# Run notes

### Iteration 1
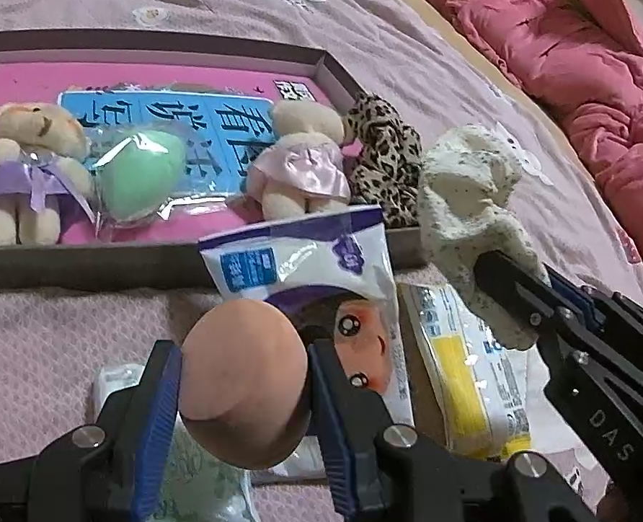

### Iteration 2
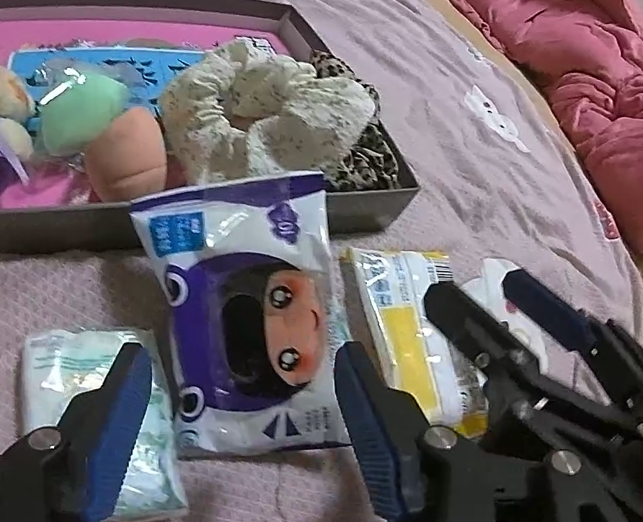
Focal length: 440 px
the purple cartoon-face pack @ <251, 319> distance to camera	6.4 in
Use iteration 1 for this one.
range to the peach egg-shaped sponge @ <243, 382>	4.1 in
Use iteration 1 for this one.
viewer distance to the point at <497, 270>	7.1 in
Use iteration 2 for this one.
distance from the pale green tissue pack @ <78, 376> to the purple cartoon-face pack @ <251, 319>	2.7 in
